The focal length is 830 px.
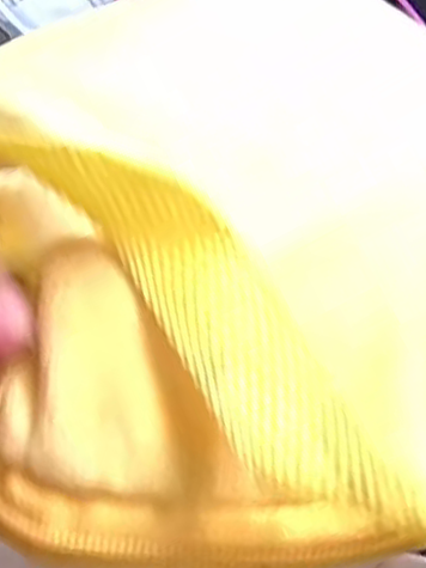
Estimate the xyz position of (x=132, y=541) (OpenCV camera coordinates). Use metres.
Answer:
(-0.015, 0.046, 0.150)

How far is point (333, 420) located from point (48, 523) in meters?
0.056

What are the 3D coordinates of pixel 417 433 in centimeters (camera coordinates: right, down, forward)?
(3.6, 2.7, 15.2)

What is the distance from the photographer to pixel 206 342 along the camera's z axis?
0.142 meters

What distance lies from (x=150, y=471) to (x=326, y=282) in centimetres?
4.7

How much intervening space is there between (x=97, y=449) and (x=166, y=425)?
1.3cm

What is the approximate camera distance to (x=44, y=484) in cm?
14.9

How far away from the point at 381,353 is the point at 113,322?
49mm

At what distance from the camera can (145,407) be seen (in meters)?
0.147

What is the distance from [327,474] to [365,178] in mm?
65

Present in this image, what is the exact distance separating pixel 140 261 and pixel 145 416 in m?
0.027

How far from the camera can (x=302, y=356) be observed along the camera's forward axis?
13.8 cm

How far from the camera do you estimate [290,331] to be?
0.457ft

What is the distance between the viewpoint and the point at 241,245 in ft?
0.467

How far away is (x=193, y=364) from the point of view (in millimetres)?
142

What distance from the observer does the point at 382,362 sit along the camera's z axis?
15.3cm

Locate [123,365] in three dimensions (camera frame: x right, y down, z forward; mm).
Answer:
(-16, 14, 148)

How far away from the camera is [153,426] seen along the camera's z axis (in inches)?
5.78
